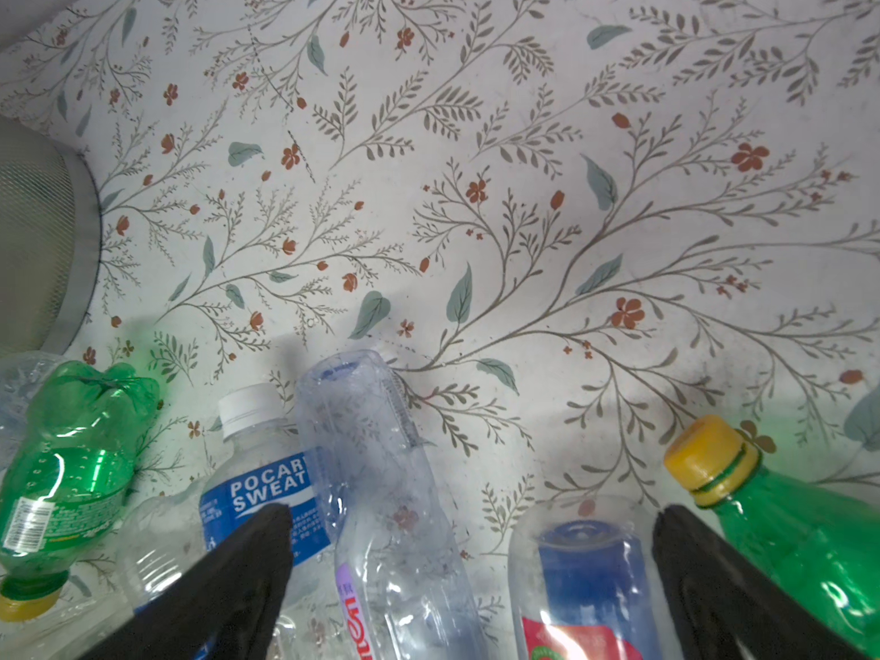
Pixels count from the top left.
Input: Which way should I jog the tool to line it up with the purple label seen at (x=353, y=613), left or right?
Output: left
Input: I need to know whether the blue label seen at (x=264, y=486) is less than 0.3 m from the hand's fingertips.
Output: yes
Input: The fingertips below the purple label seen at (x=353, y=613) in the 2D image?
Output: no
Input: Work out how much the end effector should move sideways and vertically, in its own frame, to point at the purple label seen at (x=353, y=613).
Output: 0.056 m to the left, 0.102 m down
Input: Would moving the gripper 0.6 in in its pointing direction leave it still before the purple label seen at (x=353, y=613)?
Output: yes
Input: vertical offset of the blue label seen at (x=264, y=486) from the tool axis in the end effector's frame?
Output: 0.066 m down
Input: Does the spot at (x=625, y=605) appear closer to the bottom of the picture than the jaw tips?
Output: yes
